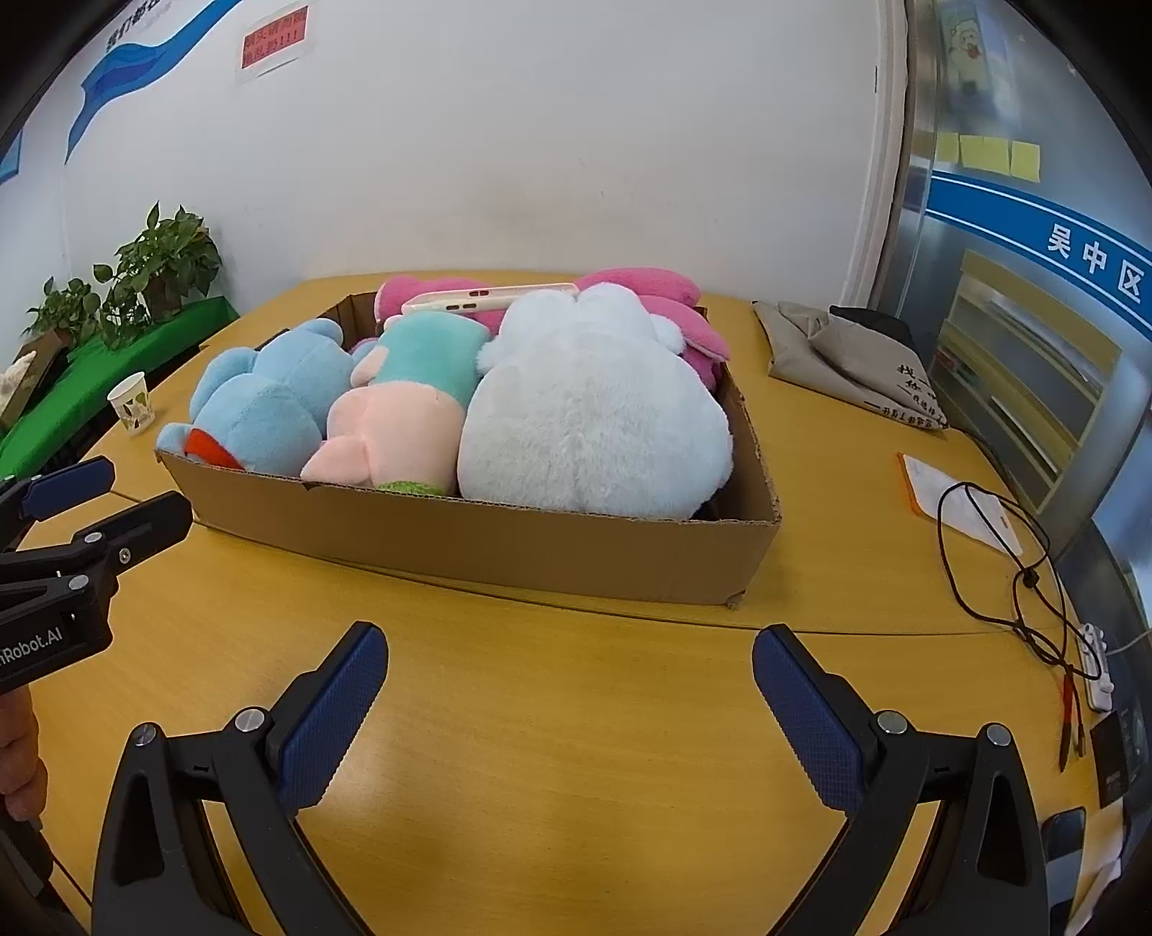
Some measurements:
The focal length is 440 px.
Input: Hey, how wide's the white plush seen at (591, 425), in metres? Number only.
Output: 0.140
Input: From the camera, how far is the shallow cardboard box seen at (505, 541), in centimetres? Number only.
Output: 23.8
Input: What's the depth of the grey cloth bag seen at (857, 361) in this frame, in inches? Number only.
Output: 20.7
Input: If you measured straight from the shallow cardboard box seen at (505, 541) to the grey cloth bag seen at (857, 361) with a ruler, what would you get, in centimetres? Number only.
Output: 58.2
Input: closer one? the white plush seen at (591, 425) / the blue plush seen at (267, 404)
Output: white plush
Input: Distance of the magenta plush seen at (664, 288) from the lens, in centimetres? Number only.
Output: 38.7
